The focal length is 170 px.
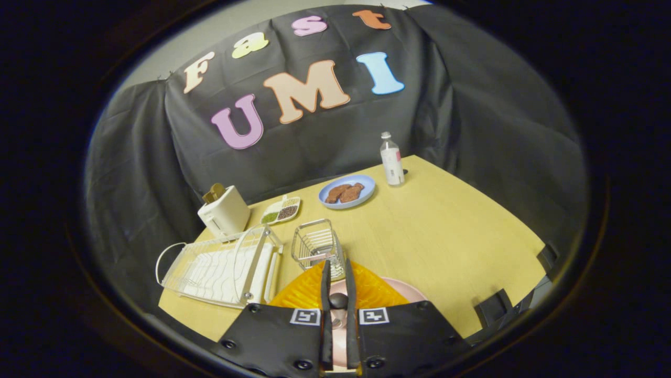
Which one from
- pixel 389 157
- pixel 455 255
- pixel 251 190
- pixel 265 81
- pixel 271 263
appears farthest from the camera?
pixel 251 190

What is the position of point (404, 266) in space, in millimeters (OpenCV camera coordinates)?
(127, 155, 286)

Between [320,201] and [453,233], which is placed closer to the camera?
[453,233]

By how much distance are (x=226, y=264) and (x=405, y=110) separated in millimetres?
968

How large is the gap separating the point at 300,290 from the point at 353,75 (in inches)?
35.01

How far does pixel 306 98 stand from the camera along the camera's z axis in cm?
68.1

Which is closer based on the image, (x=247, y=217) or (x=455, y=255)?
(x=455, y=255)

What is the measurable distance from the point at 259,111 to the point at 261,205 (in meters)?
0.544

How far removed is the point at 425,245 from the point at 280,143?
0.801 meters

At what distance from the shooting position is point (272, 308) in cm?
6.4

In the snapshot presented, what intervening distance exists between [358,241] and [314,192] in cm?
35.5

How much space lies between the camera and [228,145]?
767mm

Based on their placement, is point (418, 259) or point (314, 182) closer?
point (418, 259)

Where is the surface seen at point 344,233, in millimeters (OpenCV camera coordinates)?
(15, 109, 427)

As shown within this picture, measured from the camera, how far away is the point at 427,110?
642 millimetres

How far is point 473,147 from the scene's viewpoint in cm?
62.8

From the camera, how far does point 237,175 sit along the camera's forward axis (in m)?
0.857

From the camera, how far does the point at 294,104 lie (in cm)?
69.3

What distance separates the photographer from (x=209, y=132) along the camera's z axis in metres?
0.702

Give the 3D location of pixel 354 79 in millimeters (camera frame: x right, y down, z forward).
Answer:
(74, -626, 623)

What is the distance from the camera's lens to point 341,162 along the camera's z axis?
83.2 centimetres

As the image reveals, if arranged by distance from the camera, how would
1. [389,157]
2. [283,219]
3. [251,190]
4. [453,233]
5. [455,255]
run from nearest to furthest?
[455,255], [453,233], [389,157], [283,219], [251,190]

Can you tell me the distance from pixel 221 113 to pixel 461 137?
4.229 ft
